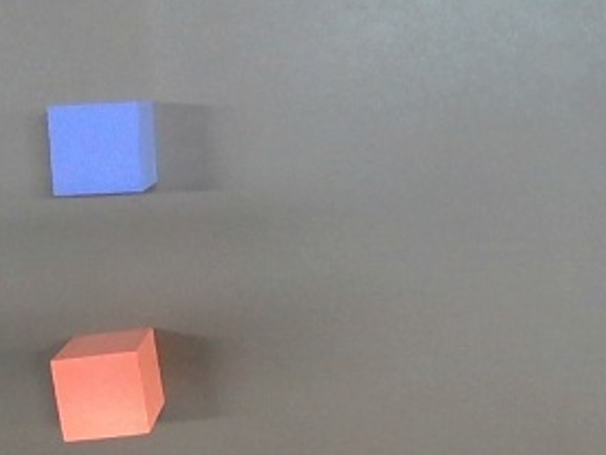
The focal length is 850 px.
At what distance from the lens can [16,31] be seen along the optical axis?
608 millimetres

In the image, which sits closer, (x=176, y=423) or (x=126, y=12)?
(x=126, y=12)

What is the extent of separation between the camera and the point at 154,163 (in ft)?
1.909

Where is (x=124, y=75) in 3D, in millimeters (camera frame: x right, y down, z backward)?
(-130, -110, -612)

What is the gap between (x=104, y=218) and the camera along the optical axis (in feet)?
2.073

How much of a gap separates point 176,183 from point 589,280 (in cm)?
31.3

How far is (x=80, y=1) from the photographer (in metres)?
0.603

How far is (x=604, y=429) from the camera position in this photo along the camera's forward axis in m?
0.654

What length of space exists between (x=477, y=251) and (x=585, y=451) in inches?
7.02

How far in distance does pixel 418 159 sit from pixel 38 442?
36.7 cm

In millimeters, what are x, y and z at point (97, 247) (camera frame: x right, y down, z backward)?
(-155, 15, -636)

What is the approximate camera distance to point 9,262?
640 mm

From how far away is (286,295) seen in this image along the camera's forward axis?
640 millimetres

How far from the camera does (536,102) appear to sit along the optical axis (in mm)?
610

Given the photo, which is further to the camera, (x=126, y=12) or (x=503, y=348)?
(x=503, y=348)

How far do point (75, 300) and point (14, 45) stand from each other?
19.4 cm

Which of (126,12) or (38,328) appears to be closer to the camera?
(126,12)

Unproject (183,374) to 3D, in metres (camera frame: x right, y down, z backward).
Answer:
(-0.092, 0.112, -0.653)

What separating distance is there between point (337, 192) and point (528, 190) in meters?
0.139

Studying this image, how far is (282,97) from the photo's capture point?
0.613m

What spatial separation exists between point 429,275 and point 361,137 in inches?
4.52
